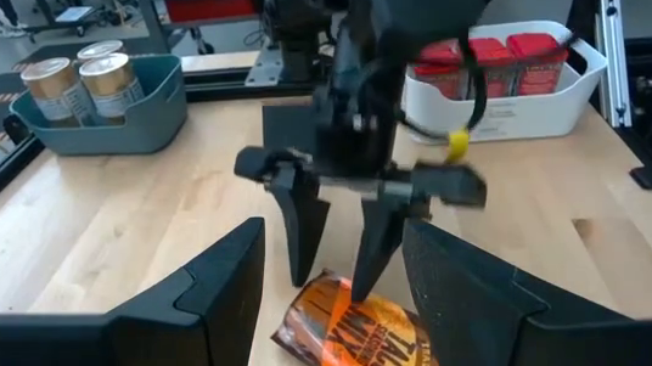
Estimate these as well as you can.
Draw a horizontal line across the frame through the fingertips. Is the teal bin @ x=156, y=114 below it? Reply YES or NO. NO
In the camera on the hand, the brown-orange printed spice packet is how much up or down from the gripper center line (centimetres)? 14 down
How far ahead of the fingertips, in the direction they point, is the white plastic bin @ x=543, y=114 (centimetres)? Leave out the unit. 31
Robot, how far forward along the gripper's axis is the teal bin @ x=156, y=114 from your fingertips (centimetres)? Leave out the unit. 38
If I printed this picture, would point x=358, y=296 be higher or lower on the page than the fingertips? lower
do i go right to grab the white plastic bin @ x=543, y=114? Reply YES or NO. YES
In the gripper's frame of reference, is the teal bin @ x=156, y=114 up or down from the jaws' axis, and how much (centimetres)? 4 down
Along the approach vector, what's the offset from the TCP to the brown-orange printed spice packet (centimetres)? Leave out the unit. 11
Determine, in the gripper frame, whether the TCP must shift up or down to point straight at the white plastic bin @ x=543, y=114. down
